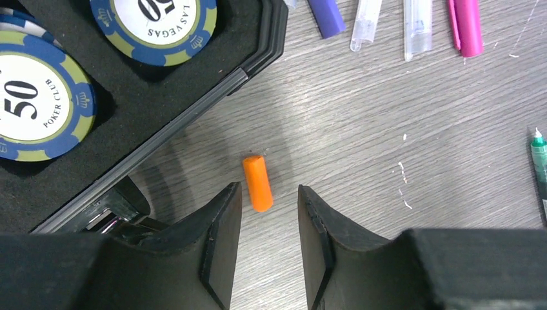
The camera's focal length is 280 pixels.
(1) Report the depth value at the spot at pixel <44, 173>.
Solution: Roughly 9.3 cm.
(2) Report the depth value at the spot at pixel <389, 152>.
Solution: Roughly 18.4 cm.
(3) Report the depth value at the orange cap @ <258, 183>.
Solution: Roughly 16.0 cm.
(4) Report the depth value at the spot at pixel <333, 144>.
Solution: Roughly 17.3 cm.
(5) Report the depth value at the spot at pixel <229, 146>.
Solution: Roughly 15.9 cm.
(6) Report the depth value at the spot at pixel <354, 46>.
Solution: Roughly 16.1 cm.
